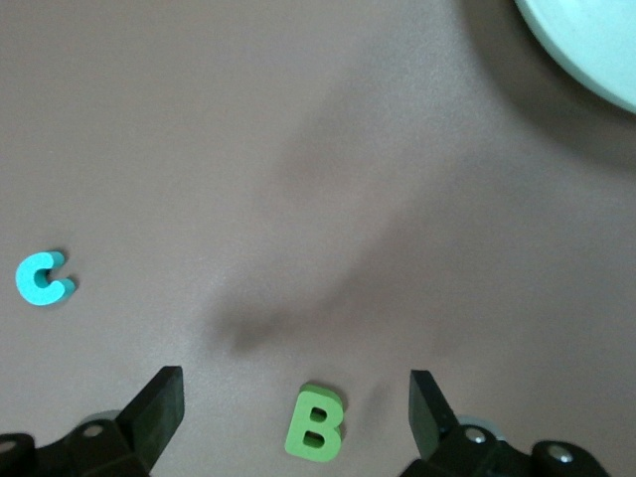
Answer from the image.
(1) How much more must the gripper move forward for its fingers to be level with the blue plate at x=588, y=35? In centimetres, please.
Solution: 1.7 centimetres
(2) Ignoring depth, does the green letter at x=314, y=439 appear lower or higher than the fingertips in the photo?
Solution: lower
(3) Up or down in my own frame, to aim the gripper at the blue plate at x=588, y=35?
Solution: up
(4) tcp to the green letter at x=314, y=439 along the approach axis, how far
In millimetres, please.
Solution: 13 millimetres
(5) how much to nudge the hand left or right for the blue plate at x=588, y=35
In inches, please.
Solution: right 5.0 inches
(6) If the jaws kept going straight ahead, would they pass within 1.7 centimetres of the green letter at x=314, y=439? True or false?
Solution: false
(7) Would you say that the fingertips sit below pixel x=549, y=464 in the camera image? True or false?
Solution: false
